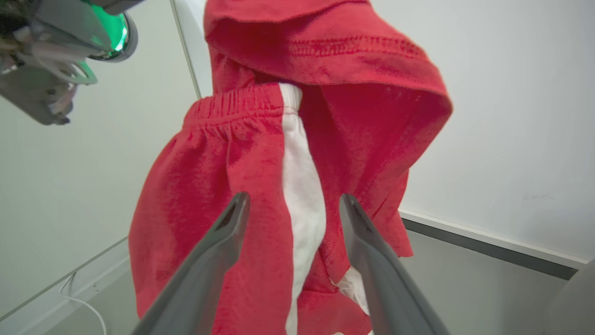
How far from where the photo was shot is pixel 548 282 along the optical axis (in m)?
0.489

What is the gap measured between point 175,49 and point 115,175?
40.6 cm

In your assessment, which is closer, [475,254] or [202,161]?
[202,161]

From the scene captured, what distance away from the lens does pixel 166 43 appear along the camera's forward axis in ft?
2.223

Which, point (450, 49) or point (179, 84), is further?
point (179, 84)

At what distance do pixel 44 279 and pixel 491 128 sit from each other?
1.102 metres

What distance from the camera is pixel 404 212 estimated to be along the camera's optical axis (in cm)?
69.5

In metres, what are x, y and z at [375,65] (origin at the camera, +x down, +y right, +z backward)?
(-0.043, 0.033, -0.099)

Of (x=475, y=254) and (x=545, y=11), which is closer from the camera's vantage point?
(x=545, y=11)

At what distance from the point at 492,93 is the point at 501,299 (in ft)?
1.496

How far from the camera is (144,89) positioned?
0.647 meters

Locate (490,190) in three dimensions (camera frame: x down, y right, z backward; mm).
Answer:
(54, 468, -539)

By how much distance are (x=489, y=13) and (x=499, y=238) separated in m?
0.513

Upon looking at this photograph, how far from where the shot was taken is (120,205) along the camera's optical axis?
636 mm

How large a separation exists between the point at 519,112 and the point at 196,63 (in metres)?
0.864

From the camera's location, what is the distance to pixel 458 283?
52.8cm

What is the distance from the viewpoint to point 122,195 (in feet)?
2.089

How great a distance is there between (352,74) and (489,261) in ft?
2.387

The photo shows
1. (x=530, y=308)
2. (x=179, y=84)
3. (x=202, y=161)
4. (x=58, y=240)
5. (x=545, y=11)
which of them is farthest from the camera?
(x=179, y=84)

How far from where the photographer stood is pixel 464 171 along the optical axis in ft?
1.830

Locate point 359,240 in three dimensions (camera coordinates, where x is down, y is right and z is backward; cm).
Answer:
(2.6, 2.2, -7.9)

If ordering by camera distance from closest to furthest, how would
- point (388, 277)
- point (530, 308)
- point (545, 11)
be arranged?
1. point (388, 277)
2. point (545, 11)
3. point (530, 308)

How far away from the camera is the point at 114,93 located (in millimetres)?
588
